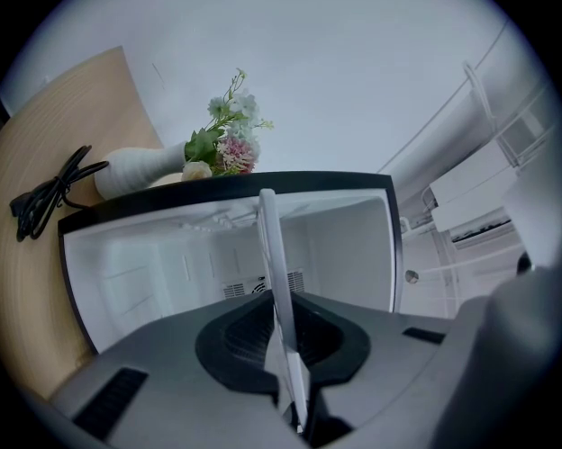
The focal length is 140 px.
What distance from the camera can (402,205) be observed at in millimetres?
1724

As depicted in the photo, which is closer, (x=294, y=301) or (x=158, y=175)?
(x=294, y=301)

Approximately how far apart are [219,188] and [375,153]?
3.551ft

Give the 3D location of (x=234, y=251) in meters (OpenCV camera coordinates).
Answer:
(-0.106, 0.062, 0.300)

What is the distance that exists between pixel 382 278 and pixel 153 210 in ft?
0.89

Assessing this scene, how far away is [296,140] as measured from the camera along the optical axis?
612 millimetres

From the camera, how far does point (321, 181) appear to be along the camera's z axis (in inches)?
4.94

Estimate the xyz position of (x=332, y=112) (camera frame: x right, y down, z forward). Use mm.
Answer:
(228, -494, 476)

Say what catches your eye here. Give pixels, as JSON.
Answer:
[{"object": "cable", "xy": [50, 197]}]

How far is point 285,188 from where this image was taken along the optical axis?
4.55 inches

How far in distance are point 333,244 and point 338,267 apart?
0.155ft

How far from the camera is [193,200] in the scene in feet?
0.32

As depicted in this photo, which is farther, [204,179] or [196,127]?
[196,127]

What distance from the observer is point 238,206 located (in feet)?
0.36

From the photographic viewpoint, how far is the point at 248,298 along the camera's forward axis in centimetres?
8.6

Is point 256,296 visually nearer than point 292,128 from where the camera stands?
Yes

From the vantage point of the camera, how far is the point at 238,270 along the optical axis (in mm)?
299

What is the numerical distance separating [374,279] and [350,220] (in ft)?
0.32
